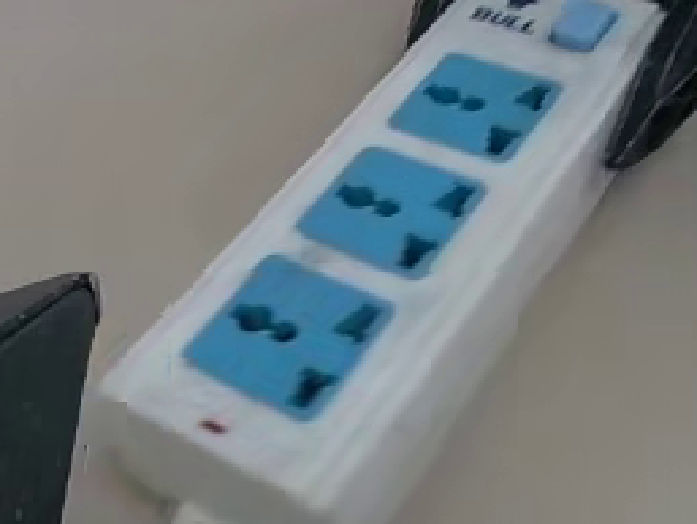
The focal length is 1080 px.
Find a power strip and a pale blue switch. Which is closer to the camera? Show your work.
Power strip: at (286, 403), depth ≈ 21.7 cm
Pale blue switch: at (581, 23), depth ≈ 28.5 cm
Comparison: 21.7 < 28.5
Closer: power strip
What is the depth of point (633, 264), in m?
0.288
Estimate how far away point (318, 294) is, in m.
0.235
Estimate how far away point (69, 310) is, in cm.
9.5
